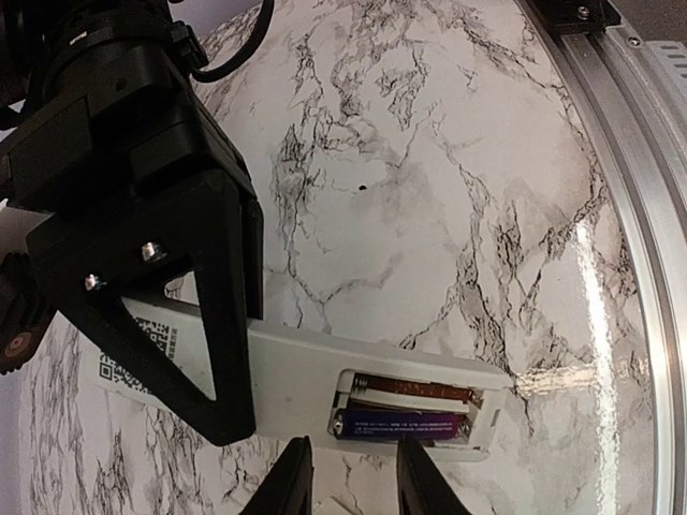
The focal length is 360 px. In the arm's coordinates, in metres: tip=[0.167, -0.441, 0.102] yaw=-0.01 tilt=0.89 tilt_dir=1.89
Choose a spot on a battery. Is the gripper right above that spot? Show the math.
Battery: pixel (354, 424)
Going straight down, the gripper lands at: (372, 448)
Error right in the image ~ -0.004 m
Error up in the image ~ 0.008 m
Image right, in the arm's axes = (cos(yaw), sin(yaw)) = (cos(-0.01), sin(-0.01)) = (1.000, -0.010)
Image up, in the arm's axes = (-sin(yaw), cos(yaw)) = (0.010, 1.000)
Move = error right * image right + error up * image up = -0.004 * (1.000, -0.010) + 0.008 * (0.010, 1.000) = (-0.004, 0.008) m
New position = tip + move = (0.167, -0.441) + (-0.004, 0.008) = (0.163, -0.433) m
Length of the move = sqrt((-0.004)**2 + 0.008**2) = 0.009 m
Lined up (within 0.02 m)? 0.009 < 0.02, so yes
